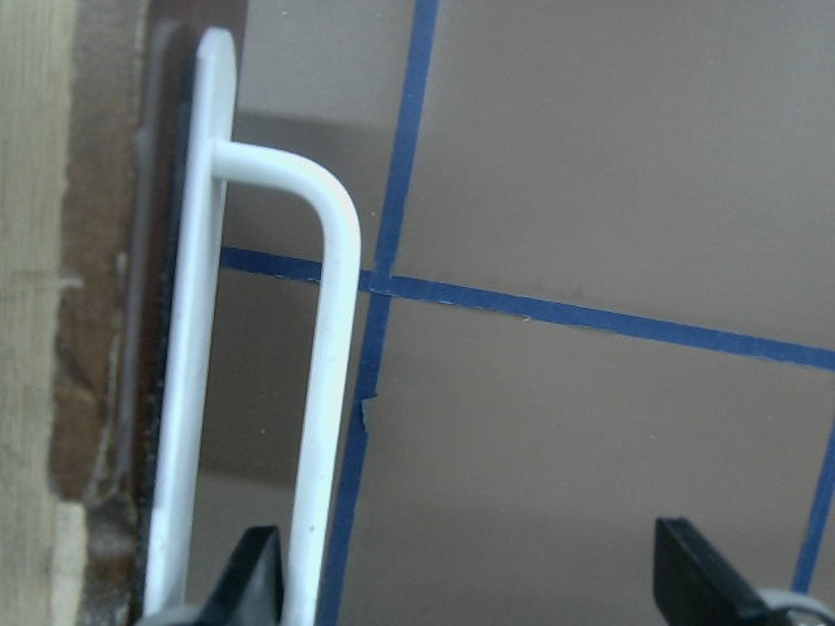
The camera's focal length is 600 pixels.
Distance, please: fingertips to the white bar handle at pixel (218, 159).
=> Approx. 0.112 metres
